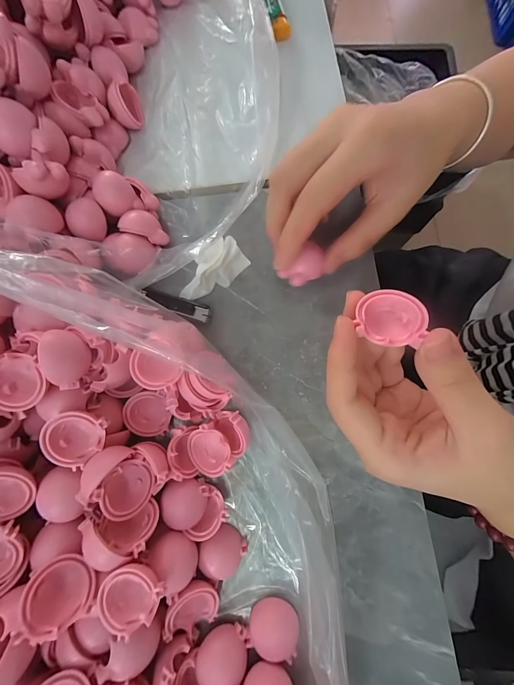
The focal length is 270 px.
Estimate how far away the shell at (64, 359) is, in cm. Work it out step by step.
Edges: (64, 329), (64, 389)
Physical size ≈ 3.2 cm
Size in pixels = 389 - 329 = 60 px
Depth = focal length * physical size / size in pixels = 270 * 3.2 / 60 = 14.4 cm
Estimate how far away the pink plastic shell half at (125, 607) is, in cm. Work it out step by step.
Edges: (100, 622), (161, 583)
Physical size ≈ 3.6 cm
Size in pixels = sqrt((161 - 100)^2 + (622 - 583)^2) = 72 px
Depth = focal length * physical size / size in pixels = 270 * 3.6 / 72 = 13.5 cm
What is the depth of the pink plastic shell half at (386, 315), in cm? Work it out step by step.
Edges: (353, 320), (429, 320)
Physical size ≈ 3.6 cm
Size in pixels = 429 - 353 = 76 px
Depth = focal length * physical size / size in pixels = 270 * 3.6 / 76 = 12.8 cm
